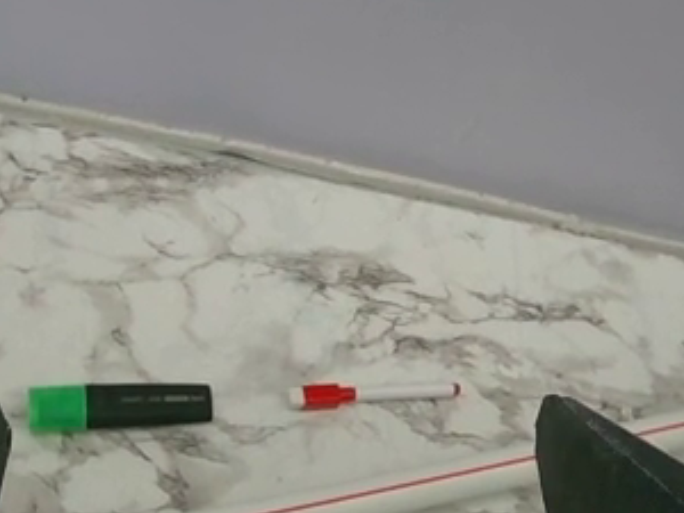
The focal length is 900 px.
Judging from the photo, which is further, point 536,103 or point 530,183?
point 530,183

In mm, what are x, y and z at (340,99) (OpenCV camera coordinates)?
(-1, -106, 615)

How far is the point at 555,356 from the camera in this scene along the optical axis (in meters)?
0.611

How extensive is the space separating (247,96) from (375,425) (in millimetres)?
240

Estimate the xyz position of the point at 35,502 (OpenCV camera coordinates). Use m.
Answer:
(-0.167, 0.134, 0.473)

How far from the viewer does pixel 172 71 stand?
0.606 m

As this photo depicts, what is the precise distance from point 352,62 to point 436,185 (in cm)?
12.8

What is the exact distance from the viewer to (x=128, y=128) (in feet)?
2.078

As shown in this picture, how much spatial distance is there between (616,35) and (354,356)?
0.254 metres

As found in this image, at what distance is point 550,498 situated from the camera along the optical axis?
140mm

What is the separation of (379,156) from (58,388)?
0.289 metres

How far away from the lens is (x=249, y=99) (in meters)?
0.621

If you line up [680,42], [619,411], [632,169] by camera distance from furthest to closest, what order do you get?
[632,169], [619,411], [680,42]

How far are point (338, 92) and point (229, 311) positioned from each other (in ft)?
0.547

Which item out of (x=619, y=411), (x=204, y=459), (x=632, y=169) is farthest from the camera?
(x=632, y=169)

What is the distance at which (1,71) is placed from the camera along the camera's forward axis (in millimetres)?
614

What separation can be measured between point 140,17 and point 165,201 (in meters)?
0.120

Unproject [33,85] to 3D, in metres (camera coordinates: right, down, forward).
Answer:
(-0.217, -0.119, 0.624)

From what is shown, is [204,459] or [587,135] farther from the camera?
[587,135]

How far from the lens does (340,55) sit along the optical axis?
584mm

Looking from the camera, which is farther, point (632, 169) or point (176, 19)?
point (632, 169)

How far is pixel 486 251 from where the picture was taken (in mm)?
647

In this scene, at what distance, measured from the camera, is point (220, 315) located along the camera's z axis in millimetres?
566
